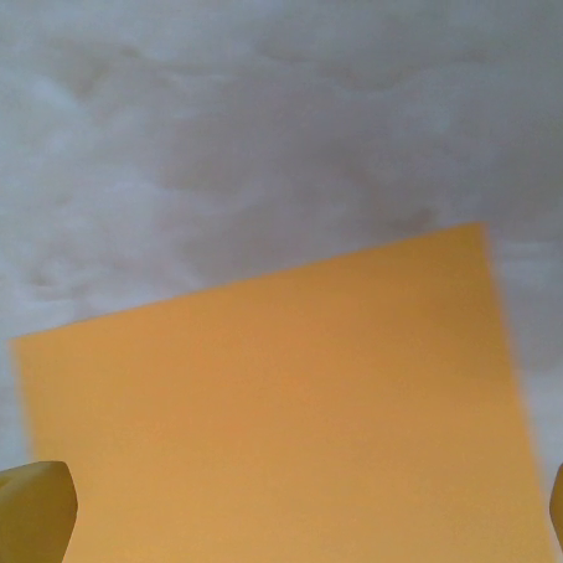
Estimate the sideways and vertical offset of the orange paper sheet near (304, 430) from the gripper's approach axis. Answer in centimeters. left 0.3 cm; down 4.2 cm
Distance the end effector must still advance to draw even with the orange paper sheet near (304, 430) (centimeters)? 6.6 cm
